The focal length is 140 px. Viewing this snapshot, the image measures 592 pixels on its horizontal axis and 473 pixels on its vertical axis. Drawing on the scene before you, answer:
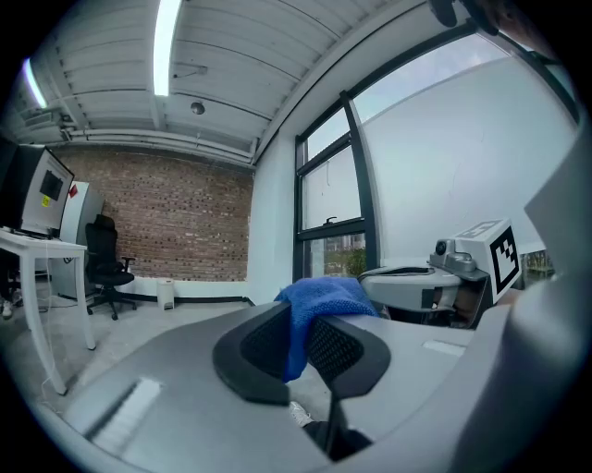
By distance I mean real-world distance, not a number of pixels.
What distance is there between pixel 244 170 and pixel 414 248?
2861 millimetres

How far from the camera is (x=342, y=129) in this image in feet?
4.05

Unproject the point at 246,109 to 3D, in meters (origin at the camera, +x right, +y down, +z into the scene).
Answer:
(-0.713, -1.858, 1.605)

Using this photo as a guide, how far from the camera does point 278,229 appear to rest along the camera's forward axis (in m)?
1.55

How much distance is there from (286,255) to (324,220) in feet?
1.88

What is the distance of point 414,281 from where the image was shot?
0.333ft

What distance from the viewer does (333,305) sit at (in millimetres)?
87

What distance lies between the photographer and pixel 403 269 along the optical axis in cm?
15.3

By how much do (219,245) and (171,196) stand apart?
1151 mm

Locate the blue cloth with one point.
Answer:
[319,300]

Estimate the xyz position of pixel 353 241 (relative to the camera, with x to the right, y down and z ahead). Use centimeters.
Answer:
(49.2, 6.4, 110.4)

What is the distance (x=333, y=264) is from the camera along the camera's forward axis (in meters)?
1.26

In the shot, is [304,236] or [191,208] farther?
[191,208]

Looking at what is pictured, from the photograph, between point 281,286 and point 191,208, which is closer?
point 281,286

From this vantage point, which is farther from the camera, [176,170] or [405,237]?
[176,170]

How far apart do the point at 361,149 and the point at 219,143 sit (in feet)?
7.79

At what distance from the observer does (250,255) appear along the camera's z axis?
88.95 inches

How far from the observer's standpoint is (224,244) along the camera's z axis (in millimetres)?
2211
